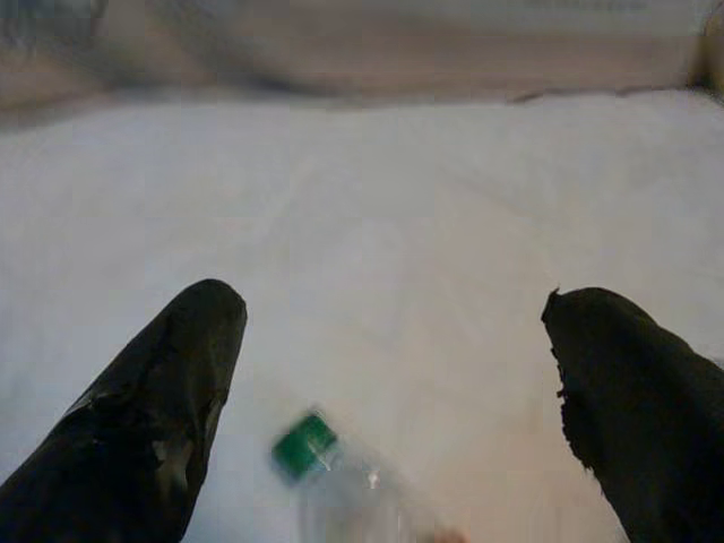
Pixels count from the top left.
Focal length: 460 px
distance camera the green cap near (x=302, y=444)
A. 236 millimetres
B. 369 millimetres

A.

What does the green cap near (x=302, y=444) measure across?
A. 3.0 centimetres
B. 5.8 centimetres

A.

